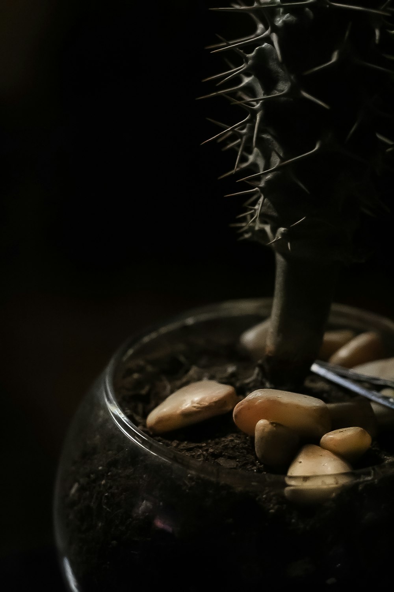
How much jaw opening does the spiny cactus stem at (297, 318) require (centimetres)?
2.0 centimetres
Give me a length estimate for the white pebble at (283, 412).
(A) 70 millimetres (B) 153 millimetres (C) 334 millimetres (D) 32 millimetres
D
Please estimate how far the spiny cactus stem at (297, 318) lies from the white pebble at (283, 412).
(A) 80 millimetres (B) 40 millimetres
B
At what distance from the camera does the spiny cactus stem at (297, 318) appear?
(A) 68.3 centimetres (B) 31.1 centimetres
B
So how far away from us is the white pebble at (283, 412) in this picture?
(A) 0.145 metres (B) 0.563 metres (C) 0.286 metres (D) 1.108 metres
C
